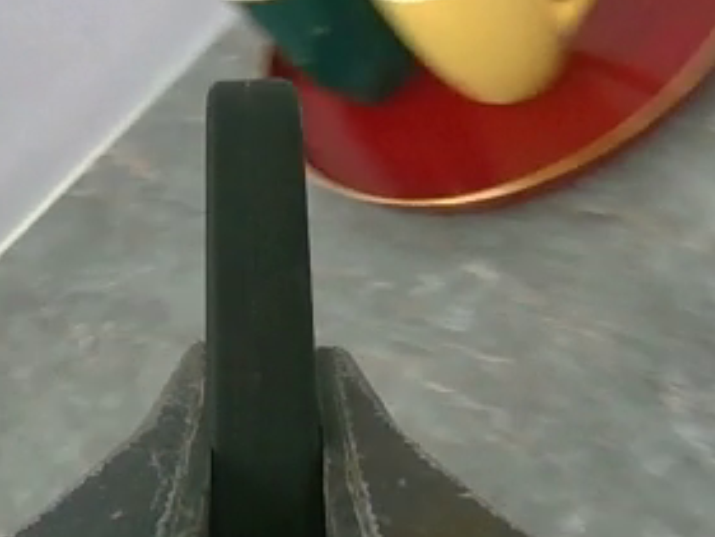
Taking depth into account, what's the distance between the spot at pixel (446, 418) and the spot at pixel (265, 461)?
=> 37.3 cm
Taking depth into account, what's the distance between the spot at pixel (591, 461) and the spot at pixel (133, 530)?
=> 37.6 cm
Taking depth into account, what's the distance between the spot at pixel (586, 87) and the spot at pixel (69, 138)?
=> 43.5 cm
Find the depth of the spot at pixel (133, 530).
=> 8.2 cm
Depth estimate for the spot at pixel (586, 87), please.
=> 52.6 cm
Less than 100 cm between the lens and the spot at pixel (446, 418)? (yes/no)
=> yes
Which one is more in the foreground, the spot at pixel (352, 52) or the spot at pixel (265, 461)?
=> the spot at pixel (265, 461)
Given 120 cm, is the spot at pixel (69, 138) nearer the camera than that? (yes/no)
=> yes
